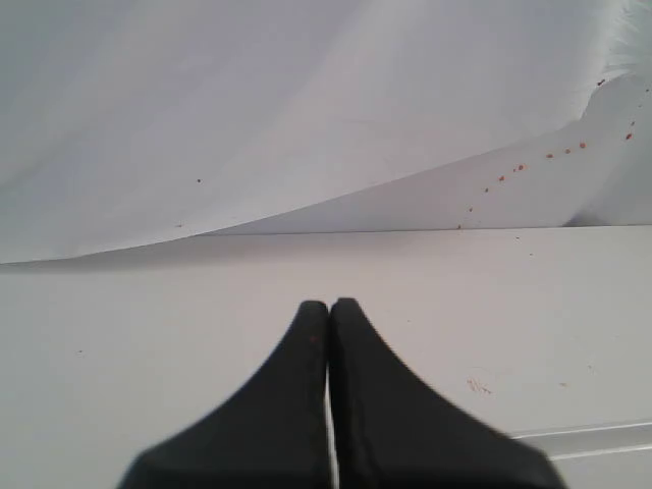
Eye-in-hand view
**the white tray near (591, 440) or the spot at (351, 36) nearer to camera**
the white tray near (591, 440)

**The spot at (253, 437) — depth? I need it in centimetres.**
~6.1 cm

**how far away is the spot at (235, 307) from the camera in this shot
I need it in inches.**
~21.7 in

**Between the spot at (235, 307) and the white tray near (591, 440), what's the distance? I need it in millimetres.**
~351 mm

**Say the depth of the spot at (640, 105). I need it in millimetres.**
~654 mm

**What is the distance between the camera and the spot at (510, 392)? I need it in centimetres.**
~43.1 cm

